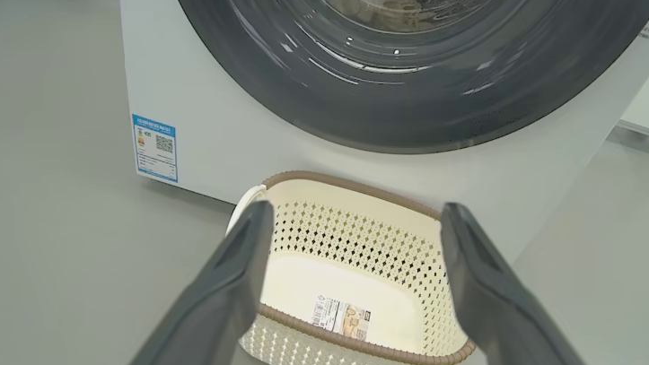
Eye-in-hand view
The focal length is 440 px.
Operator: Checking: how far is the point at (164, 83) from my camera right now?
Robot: 568 millimetres
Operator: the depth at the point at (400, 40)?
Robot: 489 millimetres
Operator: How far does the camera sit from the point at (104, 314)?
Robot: 549 millimetres
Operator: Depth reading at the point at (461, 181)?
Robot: 550 millimetres
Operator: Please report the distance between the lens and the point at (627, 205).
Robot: 949 millimetres
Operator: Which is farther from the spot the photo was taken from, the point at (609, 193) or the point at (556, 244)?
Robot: The point at (609, 193)
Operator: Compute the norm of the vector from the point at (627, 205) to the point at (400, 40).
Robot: 792 millimetres
